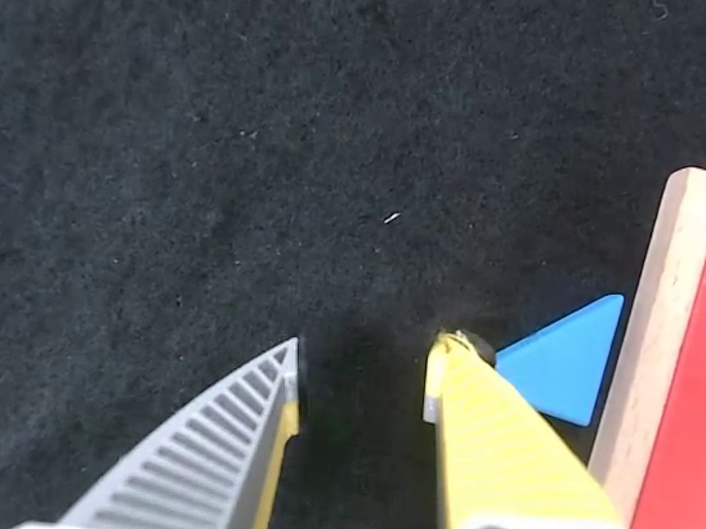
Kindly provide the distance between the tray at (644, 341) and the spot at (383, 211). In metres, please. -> 0.072
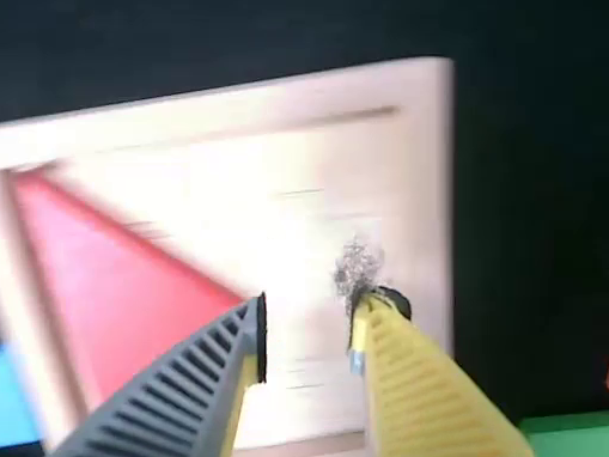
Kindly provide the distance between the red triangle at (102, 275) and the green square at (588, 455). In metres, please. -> 0.154
